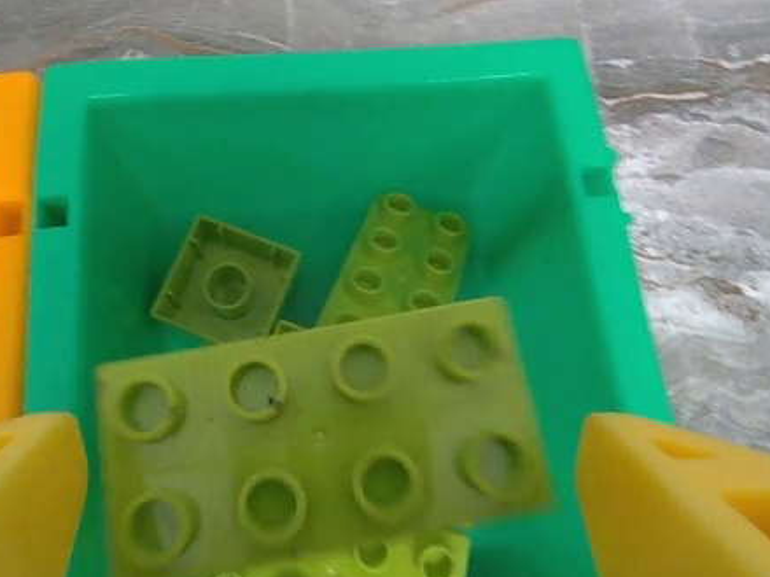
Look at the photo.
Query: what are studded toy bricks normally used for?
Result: building things in play
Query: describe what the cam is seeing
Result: Several olive-green toy bricks are in or above a green bin on a grey marbled surface, with yellow gripper fingers at the bottom corners and part of an orange object at the left edge.
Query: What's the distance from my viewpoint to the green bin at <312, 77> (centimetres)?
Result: 15.0
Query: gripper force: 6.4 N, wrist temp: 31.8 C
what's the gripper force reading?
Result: The gripper force is 6.4 N.
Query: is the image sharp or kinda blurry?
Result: a bit soft and blurry
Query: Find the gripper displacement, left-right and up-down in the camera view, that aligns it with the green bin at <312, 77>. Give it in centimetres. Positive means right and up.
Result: [-0.4, +3.0]
